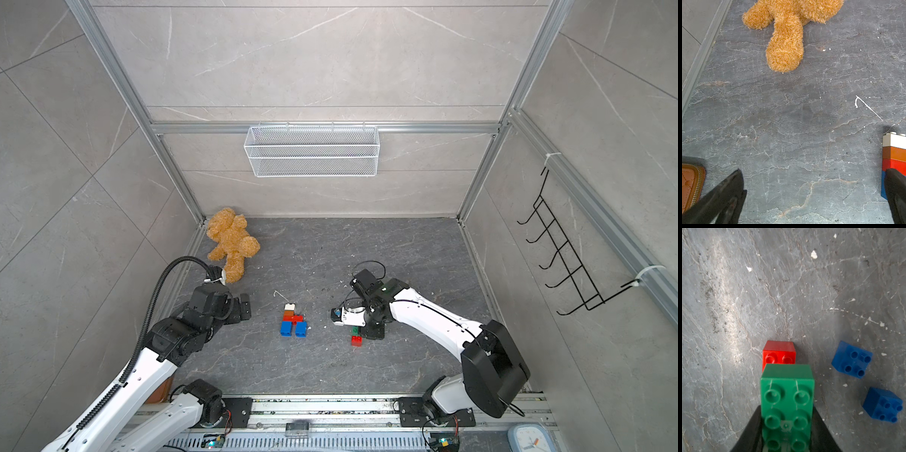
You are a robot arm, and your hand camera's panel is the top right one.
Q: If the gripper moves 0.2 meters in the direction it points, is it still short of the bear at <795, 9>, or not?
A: yes
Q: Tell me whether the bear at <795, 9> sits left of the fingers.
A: yes
